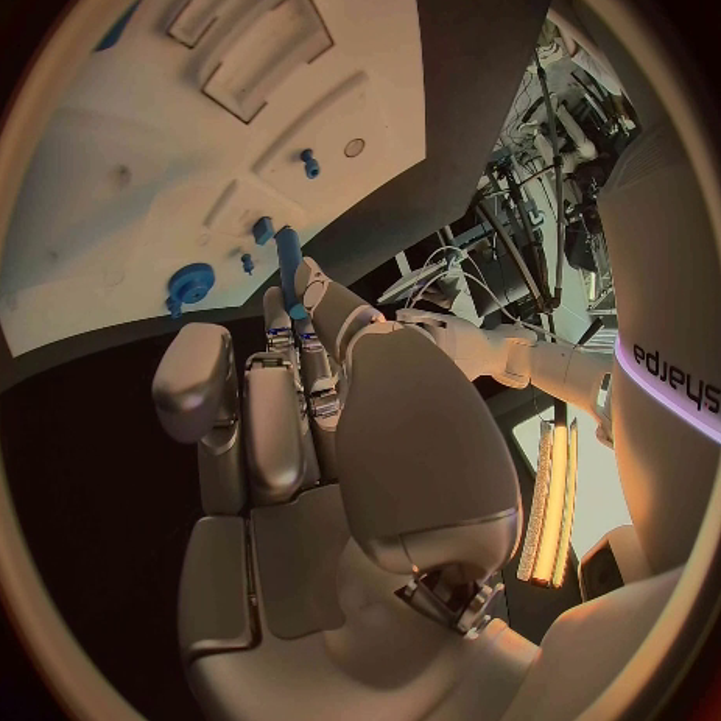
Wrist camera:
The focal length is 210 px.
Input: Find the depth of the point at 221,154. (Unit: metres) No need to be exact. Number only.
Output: 0.11
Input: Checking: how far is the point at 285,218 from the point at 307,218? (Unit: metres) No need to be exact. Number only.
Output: 0.04
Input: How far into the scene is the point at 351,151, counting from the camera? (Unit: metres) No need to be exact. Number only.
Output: 0.17
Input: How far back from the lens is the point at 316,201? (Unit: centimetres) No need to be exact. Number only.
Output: 22
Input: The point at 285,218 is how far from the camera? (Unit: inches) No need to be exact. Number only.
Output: 9
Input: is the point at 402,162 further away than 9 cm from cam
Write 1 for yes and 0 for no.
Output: 1
